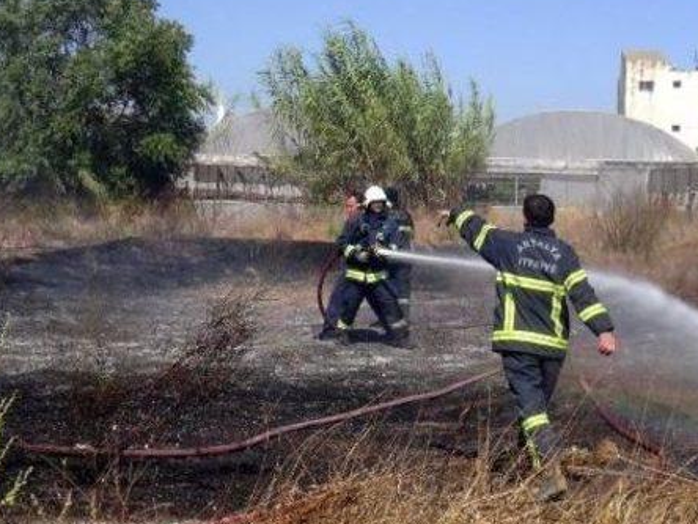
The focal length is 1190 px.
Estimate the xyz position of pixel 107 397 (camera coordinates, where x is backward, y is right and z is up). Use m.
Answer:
(-6.45, -1.30, -0.73)

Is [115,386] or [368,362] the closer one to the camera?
[115,386]

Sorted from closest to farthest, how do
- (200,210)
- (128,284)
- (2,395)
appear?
1. (2,395)
2. (128,284)
3. (200,210)

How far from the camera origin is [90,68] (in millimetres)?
22970

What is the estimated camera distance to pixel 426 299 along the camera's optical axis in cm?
1527

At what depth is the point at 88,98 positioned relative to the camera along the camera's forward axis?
2316cm

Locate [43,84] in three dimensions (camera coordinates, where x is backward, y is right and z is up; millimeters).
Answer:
(-23031, -5845, 3400)

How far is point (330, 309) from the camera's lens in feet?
34.9

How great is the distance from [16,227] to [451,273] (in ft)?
25.1

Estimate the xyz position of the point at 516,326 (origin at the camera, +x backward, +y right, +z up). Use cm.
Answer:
(-604, 86, -33)

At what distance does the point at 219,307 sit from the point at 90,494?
162 cm

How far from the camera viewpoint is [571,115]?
4765cm

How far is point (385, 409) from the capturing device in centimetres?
789

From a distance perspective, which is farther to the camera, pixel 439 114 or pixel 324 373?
pixel 439 114

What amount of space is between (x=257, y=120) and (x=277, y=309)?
29.3 meters

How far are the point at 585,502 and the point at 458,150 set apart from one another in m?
21.5

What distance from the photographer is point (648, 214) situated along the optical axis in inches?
752

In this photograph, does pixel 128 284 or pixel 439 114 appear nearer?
pixel 128 284

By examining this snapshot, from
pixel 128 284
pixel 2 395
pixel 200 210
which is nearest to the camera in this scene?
pixel 2 395

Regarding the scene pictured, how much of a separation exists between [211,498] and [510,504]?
64.8 inches

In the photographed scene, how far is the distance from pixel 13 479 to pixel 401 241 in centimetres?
517

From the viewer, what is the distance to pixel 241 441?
683 centimetres

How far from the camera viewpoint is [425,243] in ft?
73.5
